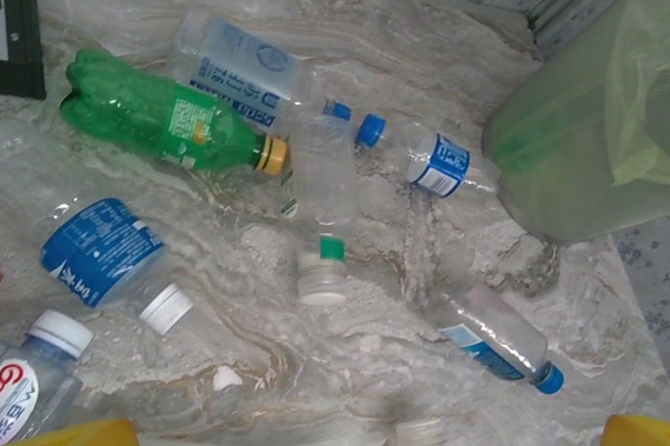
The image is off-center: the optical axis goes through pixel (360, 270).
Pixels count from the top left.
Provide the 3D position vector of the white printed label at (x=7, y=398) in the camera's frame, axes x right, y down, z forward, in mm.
(-188, 68, 243)
